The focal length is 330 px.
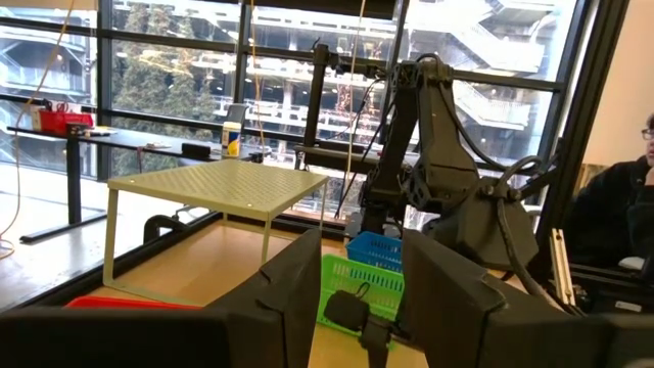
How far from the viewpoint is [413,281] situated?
93mm

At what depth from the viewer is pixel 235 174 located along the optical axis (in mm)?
571

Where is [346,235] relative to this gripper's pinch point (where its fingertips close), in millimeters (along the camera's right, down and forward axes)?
(28, 90, 638)

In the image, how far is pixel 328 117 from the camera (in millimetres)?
2885

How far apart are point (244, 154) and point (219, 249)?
166.1 centimetres

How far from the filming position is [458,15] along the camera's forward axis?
273.8 cm

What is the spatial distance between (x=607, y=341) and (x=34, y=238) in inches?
120.54

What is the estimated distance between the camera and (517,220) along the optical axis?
28.3cm

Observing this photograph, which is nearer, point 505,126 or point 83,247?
point 83,247

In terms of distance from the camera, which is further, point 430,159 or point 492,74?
point 492,74

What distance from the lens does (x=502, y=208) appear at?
0.921 feet

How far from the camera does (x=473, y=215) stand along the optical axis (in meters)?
0.281

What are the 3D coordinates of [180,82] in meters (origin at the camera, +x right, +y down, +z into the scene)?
(-1.466, -1.028, 3.221)

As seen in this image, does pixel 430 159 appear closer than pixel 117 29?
Yes

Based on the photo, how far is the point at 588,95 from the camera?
61.0 centimetres

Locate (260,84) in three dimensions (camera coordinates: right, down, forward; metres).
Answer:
(-0.657, -0.966, 3.101)

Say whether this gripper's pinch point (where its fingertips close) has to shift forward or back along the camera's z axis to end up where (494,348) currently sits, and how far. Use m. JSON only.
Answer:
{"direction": "back", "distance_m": 0.053}

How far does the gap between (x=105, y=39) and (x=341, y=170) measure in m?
3.412

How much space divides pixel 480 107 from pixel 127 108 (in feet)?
11.121

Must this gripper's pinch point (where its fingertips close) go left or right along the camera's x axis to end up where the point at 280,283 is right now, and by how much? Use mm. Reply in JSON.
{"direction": "left", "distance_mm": 20}

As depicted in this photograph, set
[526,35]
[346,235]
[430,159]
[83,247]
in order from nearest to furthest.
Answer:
[430,159]
[346,235]
[83,247]
[526,35]

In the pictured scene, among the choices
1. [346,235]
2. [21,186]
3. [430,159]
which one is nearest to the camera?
[430,159]

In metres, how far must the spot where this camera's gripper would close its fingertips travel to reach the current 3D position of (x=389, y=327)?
0.242

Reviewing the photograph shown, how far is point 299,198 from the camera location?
49.9 cm

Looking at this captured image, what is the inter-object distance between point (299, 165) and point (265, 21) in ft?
7.516

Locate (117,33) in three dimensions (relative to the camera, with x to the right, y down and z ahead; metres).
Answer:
(-2.116, -1.530, 3.251)

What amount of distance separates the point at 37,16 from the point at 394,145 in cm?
424.8
